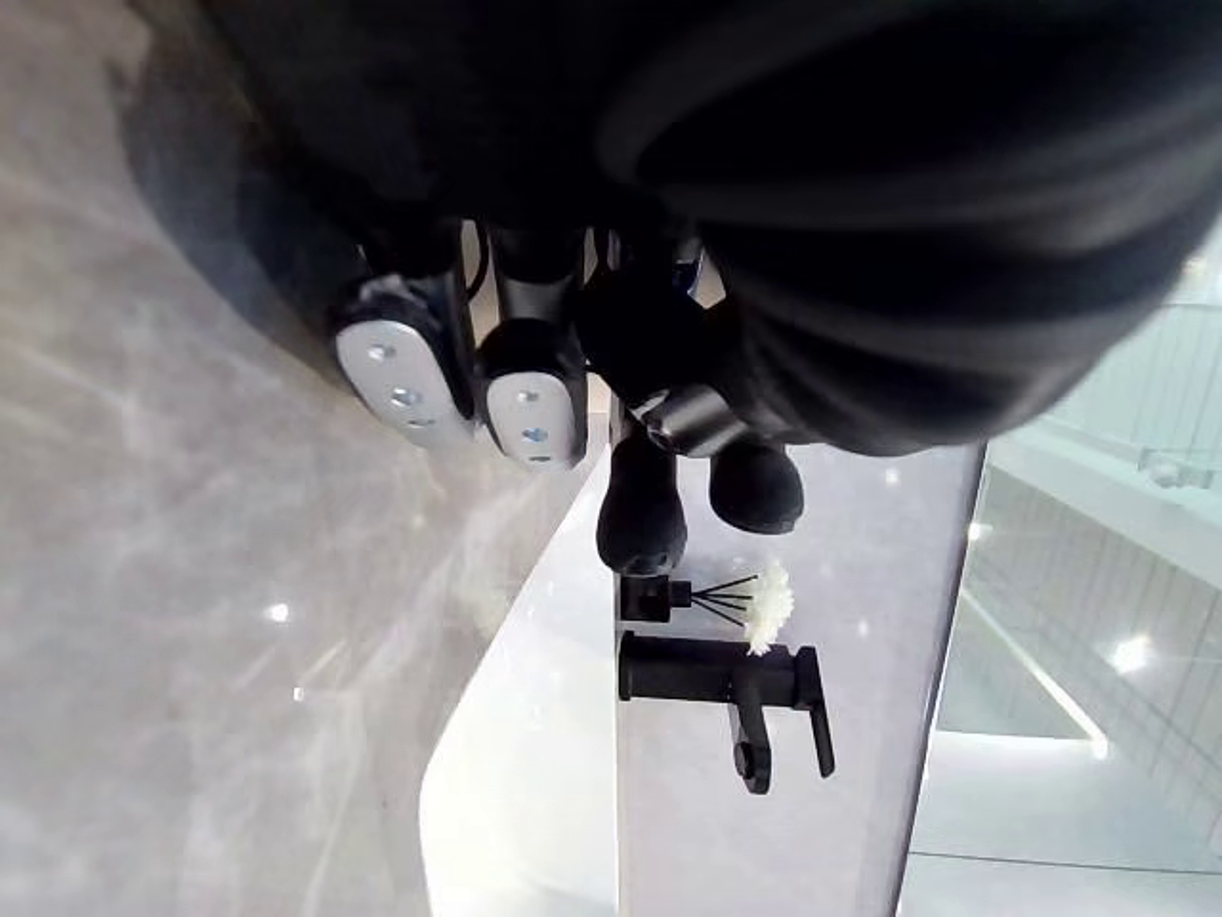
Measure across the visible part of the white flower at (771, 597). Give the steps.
Actual size: about 8.4 cm
Endpoints: (760, 656), (779, 560)
Size in the image = sqrt((779 - 760)^2 + (656 - 560)^2) = 98 px
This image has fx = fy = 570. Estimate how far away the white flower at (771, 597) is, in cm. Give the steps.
Distance = focal length * actual size / size in the image = 570 * 8.4 / 98 = 48.9 cm
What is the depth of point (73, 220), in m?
0.049
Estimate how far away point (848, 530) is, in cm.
49.9
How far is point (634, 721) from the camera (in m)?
0.563
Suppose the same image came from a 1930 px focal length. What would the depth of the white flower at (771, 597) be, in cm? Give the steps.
Distance = focal length * actual size / size in the image = 1930 * 8.4 / 98 = 165.4 cm
